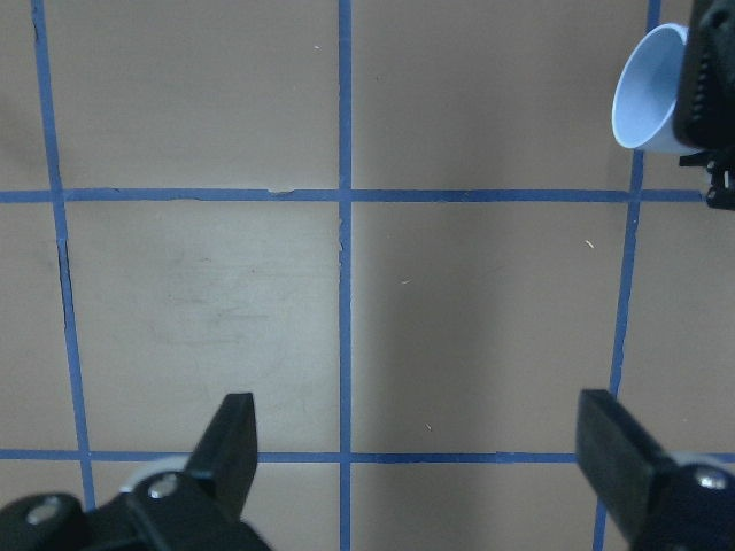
### Depth reading at point column 144, row 287? Measure in m. Answer in JSON.
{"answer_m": 0.456}

### Depth reading at point column 500, row 141? Measure in m. Answer in JSON.
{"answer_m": 0.432}

### Depth reading at point column 204, row 296? Measure in m. Answer in JSON.
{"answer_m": 0.457}

